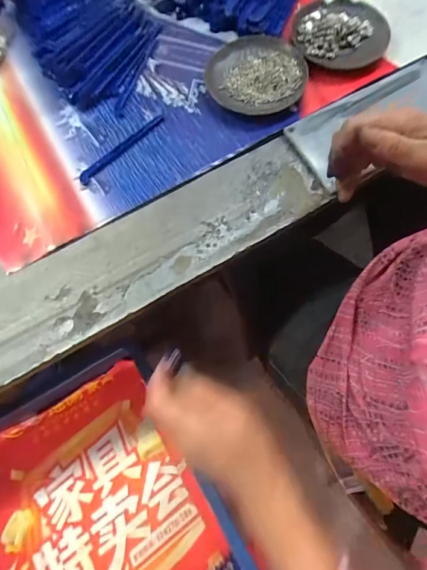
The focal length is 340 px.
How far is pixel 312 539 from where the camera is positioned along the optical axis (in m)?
0.254

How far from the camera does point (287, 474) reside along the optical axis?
27.4cm

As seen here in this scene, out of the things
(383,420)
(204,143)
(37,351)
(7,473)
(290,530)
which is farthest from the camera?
(7,473)

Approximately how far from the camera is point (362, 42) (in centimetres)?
42.0

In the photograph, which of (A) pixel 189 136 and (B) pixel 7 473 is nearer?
(A) pixel 189 136

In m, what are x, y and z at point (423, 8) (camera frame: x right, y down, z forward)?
(0.279, -0.367, 0.452)

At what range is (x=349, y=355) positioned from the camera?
0.399 metres

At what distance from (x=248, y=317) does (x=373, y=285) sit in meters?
0.219

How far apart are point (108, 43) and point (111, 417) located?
18.84 inches

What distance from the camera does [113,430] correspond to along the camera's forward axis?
454 millimetres

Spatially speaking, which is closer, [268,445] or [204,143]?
[268,445]

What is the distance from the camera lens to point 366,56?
410mm

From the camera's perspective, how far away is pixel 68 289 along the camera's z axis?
340 millimetres

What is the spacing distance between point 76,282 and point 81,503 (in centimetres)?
29.5

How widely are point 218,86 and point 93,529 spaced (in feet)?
1.836

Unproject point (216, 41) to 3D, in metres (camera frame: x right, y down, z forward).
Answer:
(0.003, -0.312, 0.435)

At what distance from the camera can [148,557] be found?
1.353 feet

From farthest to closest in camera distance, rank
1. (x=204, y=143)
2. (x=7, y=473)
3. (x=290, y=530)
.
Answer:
1. (x=7, y=473)
2. (x=204, y=143)
3. (x=290, y=530)

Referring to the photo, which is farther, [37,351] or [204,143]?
[204,143]

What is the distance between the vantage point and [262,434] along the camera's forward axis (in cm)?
28.3

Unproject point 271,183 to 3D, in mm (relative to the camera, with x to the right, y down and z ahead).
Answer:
(63, -110, 371)

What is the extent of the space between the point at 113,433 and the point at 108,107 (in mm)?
413

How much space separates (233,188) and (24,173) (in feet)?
0.752
